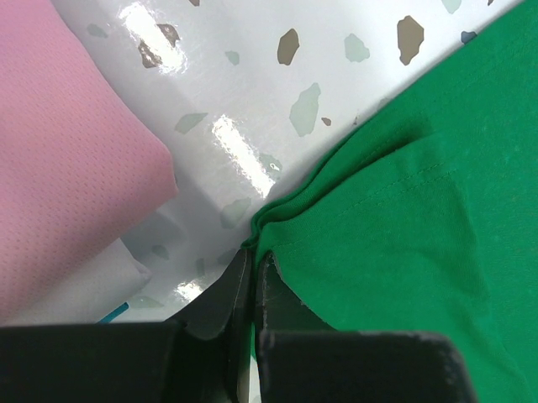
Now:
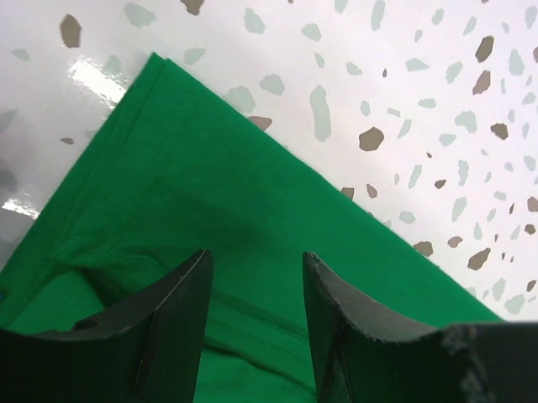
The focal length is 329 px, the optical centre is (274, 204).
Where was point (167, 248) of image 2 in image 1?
hidden
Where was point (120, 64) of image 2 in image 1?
[319, 94]
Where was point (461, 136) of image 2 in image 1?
out of view
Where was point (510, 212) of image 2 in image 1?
out of view
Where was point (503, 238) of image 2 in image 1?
out of view
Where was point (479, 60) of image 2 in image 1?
out of view
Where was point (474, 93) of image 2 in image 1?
out of view
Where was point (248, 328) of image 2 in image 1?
hidden
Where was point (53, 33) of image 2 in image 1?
[271, 44]
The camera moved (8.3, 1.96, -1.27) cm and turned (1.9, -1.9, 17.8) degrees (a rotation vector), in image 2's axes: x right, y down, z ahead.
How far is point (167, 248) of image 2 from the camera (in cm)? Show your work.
Match in image 1: hidden, so can't triangulate
Estimated depth: about 17.1 cm
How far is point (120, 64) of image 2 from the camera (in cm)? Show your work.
Match in image 1: (319, 94)
Lens distortion: small
With the camera's turn undone = (319, 94) rotated by (-1.9, 1.9, -17.8) degrees = (296, 95)
Disparity in x = 296 - 120 = 176 px
Pixels from centre = 296 - 274 = 22 px
Depth = (focal length * move right - pixels from centre * move ahead) / disparity = (329 * 8.3 - 22 * (-1.27)) / 176 = (2730.7 - (-27.94)) / 176 = 2758.64 / 176 = 15.7 cm
